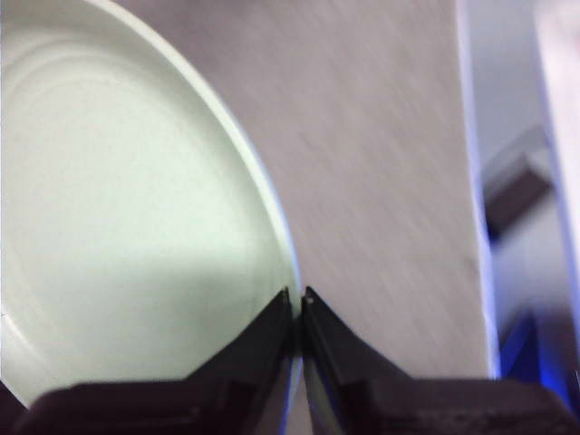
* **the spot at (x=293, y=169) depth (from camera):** 34.7 cm
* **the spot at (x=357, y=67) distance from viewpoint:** 36.7 cm
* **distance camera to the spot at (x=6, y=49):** 14.5 cm
